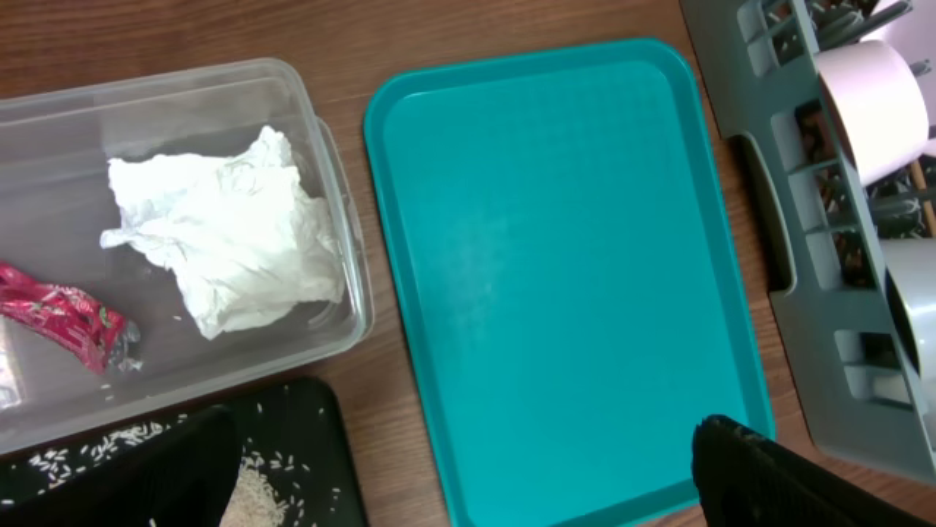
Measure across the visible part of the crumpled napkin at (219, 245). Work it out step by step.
Real size ≈ 13.2 cm
Edge pixels: (200, 156), (237, 329)
Apparent size = √((237 − 200)² + (329 − 156)²) = 177 px
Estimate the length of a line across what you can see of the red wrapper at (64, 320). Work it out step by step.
Real size ≈ 3.8 cm
Edge pixels: (53, 340), (83, 291)
Apparent size = √((83 − 53)² + (340 − 291)²) = 57 px
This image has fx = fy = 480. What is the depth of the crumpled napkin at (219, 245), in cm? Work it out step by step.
Depth = focal length × real size ÷ apparent size = 480 × 13.2 ÷ 177 = 35.8 cm
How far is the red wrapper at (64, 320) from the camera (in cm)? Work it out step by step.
Depth = focal length × real size ÷ apparent size = 480 × 3.8 ÷ 57 = 32.0 cm
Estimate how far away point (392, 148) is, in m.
0.398
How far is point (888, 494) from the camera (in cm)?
46.4
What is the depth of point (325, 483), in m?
0.371
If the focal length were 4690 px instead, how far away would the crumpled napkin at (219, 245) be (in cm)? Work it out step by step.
Depth = focal length × real size ÷ apparent size = 4690 × 13.2 ÷ 177 = 349.8 cm
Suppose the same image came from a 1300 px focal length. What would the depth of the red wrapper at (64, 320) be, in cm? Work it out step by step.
Depth = focal length × real size ÷ apparent size = 1300 × 3.8 ÷ 57 = 86.7 cm
